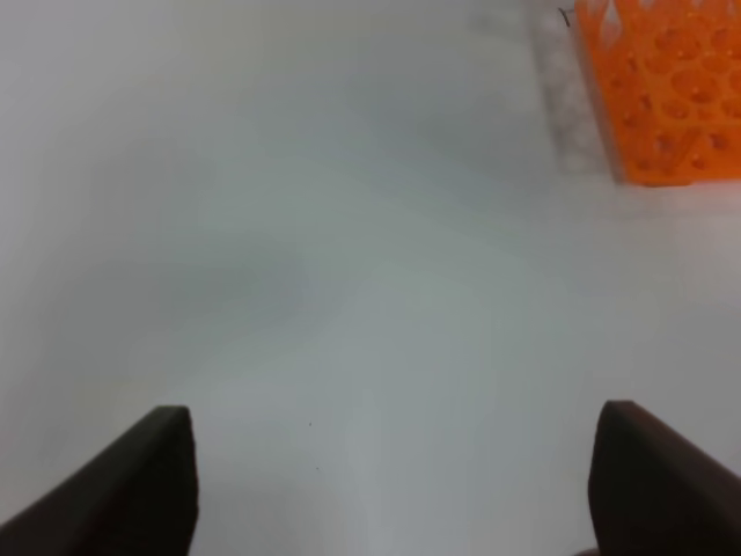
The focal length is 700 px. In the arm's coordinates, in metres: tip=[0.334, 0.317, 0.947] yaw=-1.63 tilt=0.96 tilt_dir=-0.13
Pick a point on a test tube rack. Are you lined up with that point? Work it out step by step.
Test tube rack: pixel (665, 93)
Spot straight below the gripper: below the image
Error right in the image ≈ 0.178 m
Error up in the image ≈ 0.262 m
Image right, in the arm's axes = (cos(yaw), sin(yaw)) = (cos(-1.63), sin(-1.63)) = (-0.059, -0.998)
Image up, in the arm's axes = (-sin(yaw), cos(yaw)) = (0.998, -0.059)
Move = error right × image right + error up × image up = 0.178 × (-0.059, -0.998) + 0.262 × (0.998, -0.059) = (0.251, -0.193) m
Goal = tip + move = (0.334, 0.317) + (0.251, -0.193) = (0.585, 0.124) m
Length of the move = √(0.251² + (-0.193)²) = 0.317 m
Lined up (within 0.02 m)? 0.317 ≥ 0.02, so no
